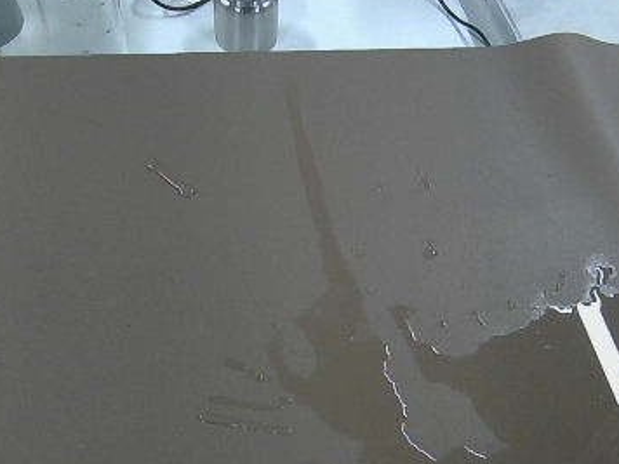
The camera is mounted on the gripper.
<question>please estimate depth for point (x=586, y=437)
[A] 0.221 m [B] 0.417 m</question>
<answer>B</answer>
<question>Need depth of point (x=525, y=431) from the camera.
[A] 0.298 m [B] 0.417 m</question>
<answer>B</answer>
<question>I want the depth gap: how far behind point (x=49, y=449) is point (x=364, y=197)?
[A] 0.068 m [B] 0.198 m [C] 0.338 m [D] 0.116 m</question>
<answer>D</answer>
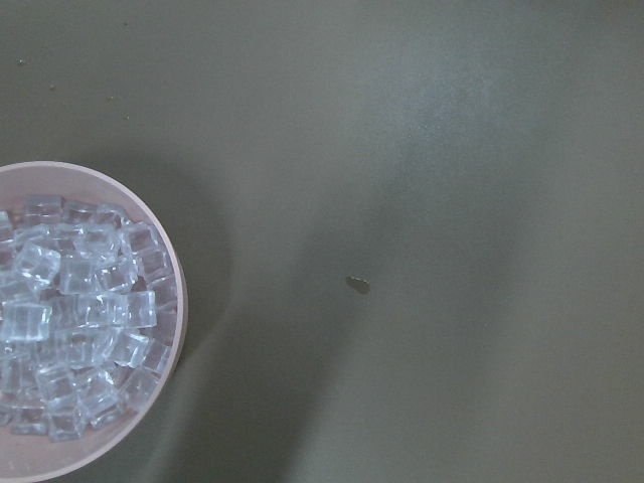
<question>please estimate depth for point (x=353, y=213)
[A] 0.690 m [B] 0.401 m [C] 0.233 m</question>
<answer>B</answer>
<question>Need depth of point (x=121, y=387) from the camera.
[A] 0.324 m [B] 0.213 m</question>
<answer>A</answer>
